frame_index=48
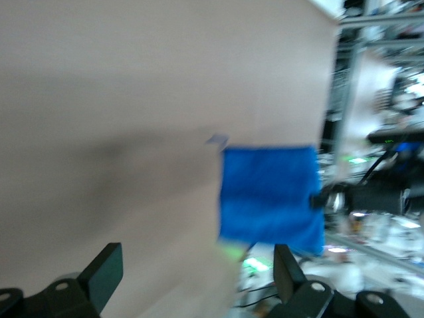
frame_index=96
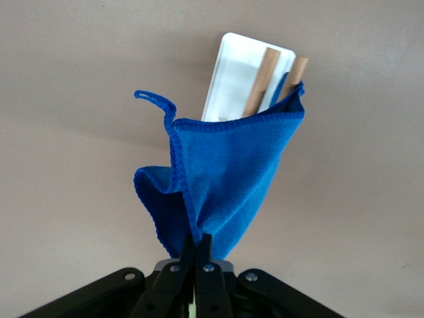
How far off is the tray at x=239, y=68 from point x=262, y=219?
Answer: 28.9cm.
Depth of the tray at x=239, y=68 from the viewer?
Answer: 36.2cm.
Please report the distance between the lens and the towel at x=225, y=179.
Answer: 16.0cm.
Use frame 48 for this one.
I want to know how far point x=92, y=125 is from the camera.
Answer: 42.4cm.
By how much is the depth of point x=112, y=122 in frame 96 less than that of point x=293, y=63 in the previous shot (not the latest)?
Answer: 59.3cm.
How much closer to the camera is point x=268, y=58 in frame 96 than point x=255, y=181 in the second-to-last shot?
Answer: 14.2cm.
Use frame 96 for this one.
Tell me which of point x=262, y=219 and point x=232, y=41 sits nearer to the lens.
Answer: Point x=232, y=41.
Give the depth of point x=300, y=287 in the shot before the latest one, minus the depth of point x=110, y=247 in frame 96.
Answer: -40.1cm.
